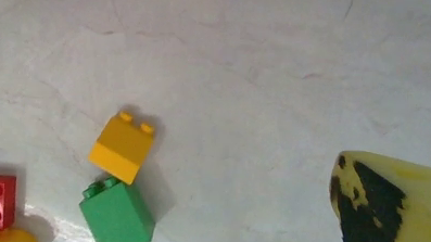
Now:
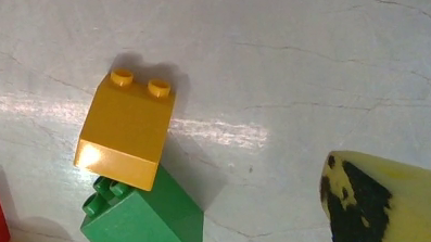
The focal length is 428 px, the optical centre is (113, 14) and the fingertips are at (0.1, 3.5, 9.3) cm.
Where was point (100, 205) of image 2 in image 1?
[95, 191]
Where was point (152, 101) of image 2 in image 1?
[142, 133]
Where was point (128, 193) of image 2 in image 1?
[116, 184]
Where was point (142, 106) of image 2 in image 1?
[136, 134]
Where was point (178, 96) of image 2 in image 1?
[157, 137]
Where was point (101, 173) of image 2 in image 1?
[103, 166]
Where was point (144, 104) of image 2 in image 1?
[137, 134]
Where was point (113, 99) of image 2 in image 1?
[119, 125]
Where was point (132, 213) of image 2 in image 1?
[114, 198]
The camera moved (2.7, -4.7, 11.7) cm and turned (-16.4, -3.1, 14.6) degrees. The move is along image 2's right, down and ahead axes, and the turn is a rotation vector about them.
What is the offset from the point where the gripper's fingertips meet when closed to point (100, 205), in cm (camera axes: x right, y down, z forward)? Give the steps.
Same point in image 1: (95, 191)
Lens distortion: small
With the camera's turn undone = (95, 191) rotated by (16.4, 3.1, -14.6) degrees = (146, 57)
Shift in y = 57 − 205 = -148 px
Pixels from centre = 57 − 14 = 43 px
Depth = (focal length × move down − pixels from centre × move ahead) ÷ shift = (428 × (-4.7) − 43 × 11.7) ÷ (-148) = (-2011.6 − 503.1) ÷ (-148) = -2514.7 ÷ (-148) = 17.0 cm
Right of the camera = (x − centre x) × depth ÷ focal length = (100 − 113) × 17.0 ÷ 428 = -0.5 cm
Down from the camera = (y − centre y) × depth ÷ focal length = (205 − 14) × 17.0 ÷ 428 = 7.6 cm
From the fingertips = (right, down, depth) − fingertips = (-0.5, 7.6, 17.0) − (0.1, 3.5, 9.3) = (-0.6, 4.1, 7.7) cm
Is that point where the fingertips would close? no
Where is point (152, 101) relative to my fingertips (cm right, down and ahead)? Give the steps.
Same point in image 1: (142, 133)
Lens distortion: small
With the camera's turn undone = (142, 133) rotated by (16.4, 3.1, -14.6) degrees = (177, -4)
Shift in y = -4 − 101 = -105 px
Pixels from centre = -4 − 14 = -18 px
Depth = (focal length × move down − pixels from centre × move ahead) ÷ shift = (428 × (-4.7) − (-18) × 11.7) ÷ (-105) = (-2011.6 − (-210.6)) ÷ (-105) = -1801 ÷ (-105) = 17.2 cm
Right of the camera = (x − centre x) × depth ÷ focal length = (152 − 113) × 17.2 ÷ 428 = 1.6 cm
Down from the camera = (y − centre y) × depth ÷ focal length = (101 − 14) × 17.2 ÷ 428 = 3.5 cm
From the fingertips = (right, down, depth) − fingertips = (1.6, 3.5, 17.2) − (0.1, 3.5, 9.3) = (1.5, 0.0, 7.9) cm
Is that point where the fingertips would close? no
